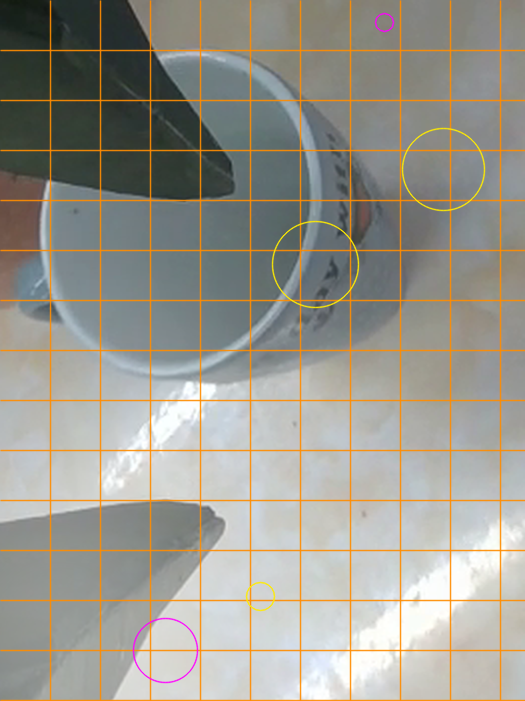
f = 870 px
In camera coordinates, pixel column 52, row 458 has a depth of 11.7 in.
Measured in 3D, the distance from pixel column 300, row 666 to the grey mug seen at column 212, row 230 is 5.3 in.
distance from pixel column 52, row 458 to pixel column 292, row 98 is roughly 6.8 in
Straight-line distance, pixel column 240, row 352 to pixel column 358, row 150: 4.4 in.
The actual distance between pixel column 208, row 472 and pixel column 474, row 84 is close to 5.5 in.
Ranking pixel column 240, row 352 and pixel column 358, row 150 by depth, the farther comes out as pixel column 358, row 150.
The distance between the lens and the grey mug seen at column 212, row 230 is 7.4 in.
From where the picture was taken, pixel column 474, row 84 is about 9.5 in away.
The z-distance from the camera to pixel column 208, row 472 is 10.6 in.
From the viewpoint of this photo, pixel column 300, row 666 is 9.8 in away.
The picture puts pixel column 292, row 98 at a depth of 6.5 in.
